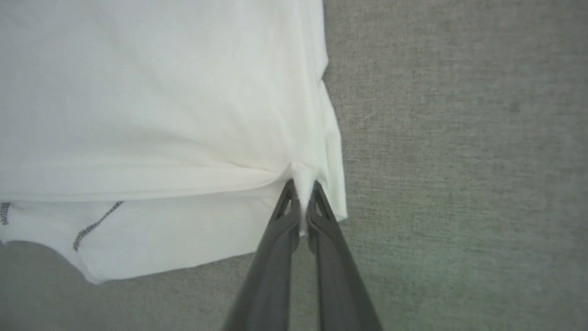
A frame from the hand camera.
What's the depth to the surface at (338, 30)? Use mm.
105 mm

Looking at this photo, what's the depth of the surface at (543, 27)? Use mm.
83 mm

Estimate the distance that separates the surface at (338, 30) and the surface at (548, 101). Use mm.
91 mm

Camera distance of the surface at (548, 101)? Use mm.
84 mm

